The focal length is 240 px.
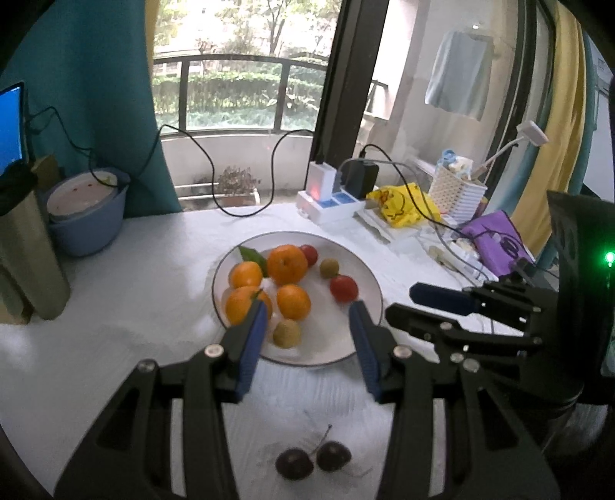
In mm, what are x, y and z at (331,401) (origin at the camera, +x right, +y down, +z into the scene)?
(23, 135, 176)

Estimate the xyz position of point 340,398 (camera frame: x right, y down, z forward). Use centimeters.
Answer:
(3.1, 13.4, 18.0)

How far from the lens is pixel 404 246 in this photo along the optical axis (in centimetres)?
37.6

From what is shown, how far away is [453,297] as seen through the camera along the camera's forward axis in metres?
0.150

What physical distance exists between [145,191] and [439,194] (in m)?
0.560

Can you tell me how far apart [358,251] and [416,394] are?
0.295m

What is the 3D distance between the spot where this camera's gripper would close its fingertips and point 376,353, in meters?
0.058

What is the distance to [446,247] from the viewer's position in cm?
33.6

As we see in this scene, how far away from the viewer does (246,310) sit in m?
0.193

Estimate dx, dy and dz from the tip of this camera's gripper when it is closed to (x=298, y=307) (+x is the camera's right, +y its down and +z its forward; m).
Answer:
(-0.006, 0.020, 0.085)

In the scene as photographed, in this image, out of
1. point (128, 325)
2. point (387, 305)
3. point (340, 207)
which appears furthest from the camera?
point (340, 207)

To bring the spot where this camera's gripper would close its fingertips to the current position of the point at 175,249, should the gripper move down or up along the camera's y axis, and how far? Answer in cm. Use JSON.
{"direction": "up", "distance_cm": 3.4}

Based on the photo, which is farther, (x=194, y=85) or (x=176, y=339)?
(x=194, y=85)

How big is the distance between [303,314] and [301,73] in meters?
1.943

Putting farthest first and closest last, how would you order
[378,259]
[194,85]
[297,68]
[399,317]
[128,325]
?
1. [297,68]
2. [194,85]
3. [378,259]
4. [128,325]
5. [399,317]

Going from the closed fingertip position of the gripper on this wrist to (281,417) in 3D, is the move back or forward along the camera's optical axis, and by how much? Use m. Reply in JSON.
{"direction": "forward", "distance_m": 0.028}

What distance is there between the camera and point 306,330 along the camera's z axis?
0.227 m

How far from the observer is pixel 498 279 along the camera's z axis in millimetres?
318

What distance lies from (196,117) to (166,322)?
1.774 m

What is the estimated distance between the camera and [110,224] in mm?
231

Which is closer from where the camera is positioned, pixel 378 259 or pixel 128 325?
pixel 128 325

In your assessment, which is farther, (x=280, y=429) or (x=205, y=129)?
(x=205, y=129)

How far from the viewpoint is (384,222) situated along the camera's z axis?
1.255 feet

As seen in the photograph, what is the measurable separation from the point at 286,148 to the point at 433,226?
1.627 metres

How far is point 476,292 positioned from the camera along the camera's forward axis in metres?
0.143

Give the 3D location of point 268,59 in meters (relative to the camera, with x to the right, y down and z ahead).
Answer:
(-0.281, -1.421, 1.336)

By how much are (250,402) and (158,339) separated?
0.107 meters
